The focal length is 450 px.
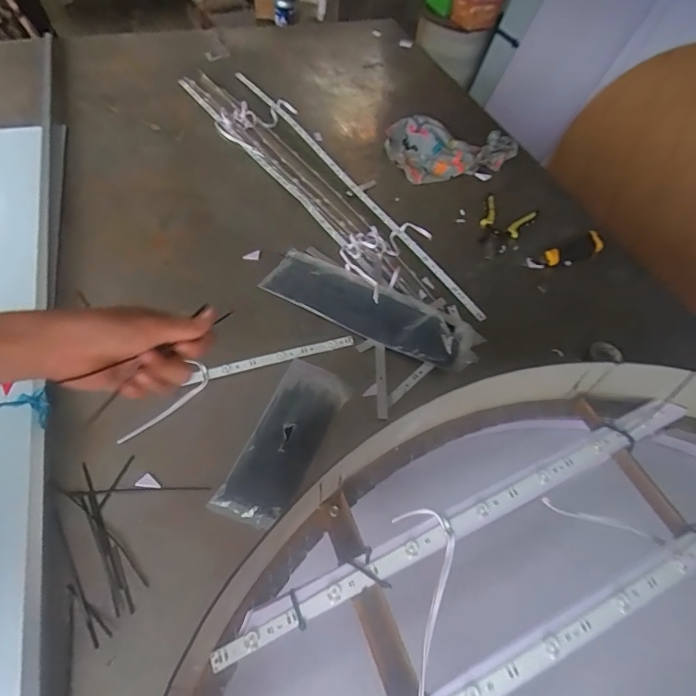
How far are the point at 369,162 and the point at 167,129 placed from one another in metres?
0.461

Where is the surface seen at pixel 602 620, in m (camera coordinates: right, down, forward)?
(0.214, 0.229, 0.380)

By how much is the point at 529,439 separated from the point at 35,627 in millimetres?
596

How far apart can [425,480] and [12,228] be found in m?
1.546

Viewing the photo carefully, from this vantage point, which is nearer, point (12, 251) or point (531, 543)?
point (531, 543)

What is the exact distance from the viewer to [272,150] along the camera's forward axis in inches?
36.74

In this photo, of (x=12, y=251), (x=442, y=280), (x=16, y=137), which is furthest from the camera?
(x=12, y=251)

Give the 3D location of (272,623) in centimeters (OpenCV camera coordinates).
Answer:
(-6.4, 23.3, 38.2)

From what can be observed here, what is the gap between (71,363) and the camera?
352 mm

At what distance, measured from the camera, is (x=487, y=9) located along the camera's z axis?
210.9 cm

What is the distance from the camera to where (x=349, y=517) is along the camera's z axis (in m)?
0.443

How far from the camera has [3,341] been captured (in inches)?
13.13

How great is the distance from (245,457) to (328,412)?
0.121m

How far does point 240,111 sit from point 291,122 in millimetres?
120

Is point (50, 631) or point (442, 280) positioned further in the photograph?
point (442, 280)

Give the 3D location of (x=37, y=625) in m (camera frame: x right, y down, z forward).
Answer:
(-0.308, 0.275, 0.448)

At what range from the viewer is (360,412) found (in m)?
0.601

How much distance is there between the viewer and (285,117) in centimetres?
102.1

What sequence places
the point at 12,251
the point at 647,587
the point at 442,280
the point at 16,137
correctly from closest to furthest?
the point at 647,587 < the point at 442,280 < the point at 16,137 < the point at 12,251

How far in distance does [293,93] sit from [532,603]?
123.8cm

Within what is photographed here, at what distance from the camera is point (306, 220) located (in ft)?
2.774

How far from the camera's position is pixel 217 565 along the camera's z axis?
1.591ft

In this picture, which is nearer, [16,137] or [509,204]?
[509,204]
